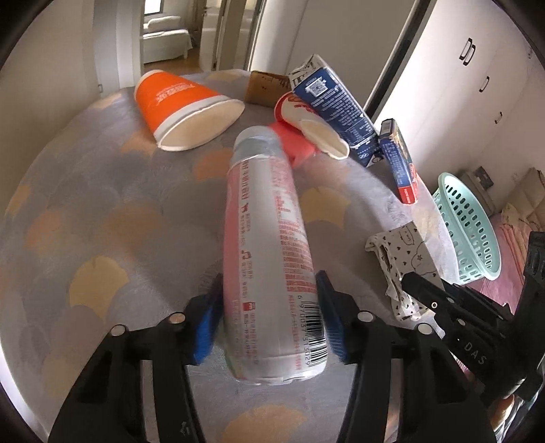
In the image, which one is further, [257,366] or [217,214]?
[217,214]

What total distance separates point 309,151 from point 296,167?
0.02 metres

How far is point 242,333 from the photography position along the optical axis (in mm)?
84

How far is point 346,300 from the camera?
0.289 ft

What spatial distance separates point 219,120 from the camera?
0.18 m

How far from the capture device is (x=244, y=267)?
98 mm

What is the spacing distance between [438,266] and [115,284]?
0.986 feet

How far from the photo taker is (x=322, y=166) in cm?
20.7

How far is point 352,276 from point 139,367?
0.15 m

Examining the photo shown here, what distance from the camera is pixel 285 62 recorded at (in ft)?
2.59

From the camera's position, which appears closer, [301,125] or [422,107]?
[301,125]

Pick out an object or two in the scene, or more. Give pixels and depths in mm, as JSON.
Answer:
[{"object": "orange paper cup", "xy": [184, 106], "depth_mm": 153}]

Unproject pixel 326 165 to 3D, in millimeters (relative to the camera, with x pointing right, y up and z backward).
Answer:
(56, 63, -209)

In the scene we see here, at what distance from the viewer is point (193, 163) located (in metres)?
0.17

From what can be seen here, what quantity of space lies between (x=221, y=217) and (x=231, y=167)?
37 millimetres

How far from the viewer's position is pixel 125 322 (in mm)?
98

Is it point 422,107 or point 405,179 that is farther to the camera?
point 422,107

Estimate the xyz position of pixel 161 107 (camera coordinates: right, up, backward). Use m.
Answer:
(-0.103, 0.110, -0.152)
